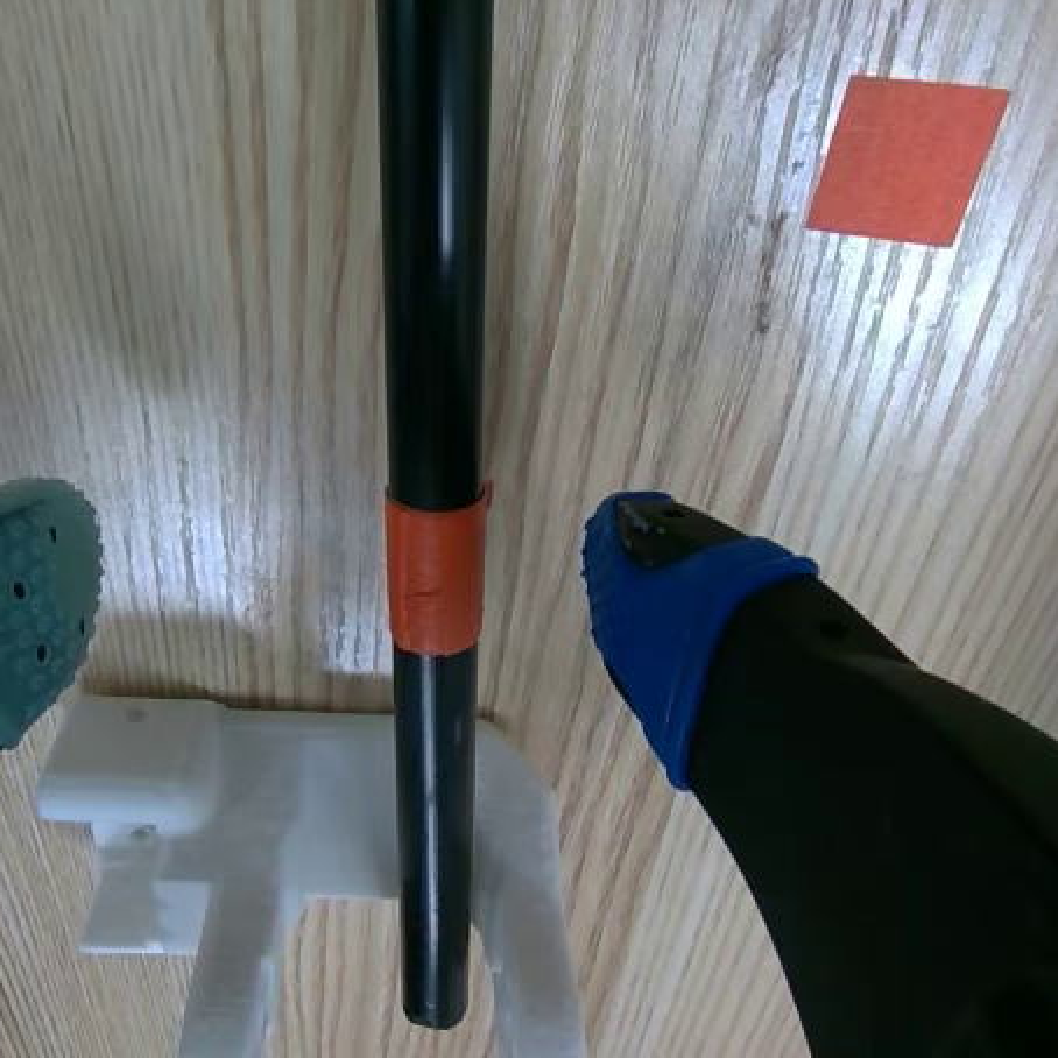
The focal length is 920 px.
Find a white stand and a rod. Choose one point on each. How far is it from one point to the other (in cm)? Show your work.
White stand: pixel (320, 875), depth: about 15.0 cm
Rod: pixel (434, 290), depth: about 9.7 cm
Offset across the image: about 8.6 cm
Depth offset = 15.0 - 9.7 = 5.3 cm
Straight-line distance = sqrt(offset across the image^2 + depth offset^2) = sqrt(8.6^2 + 5.3^2) = 10.1 cm
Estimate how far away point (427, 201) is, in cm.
9.3
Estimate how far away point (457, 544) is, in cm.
11.1
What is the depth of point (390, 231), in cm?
9.6
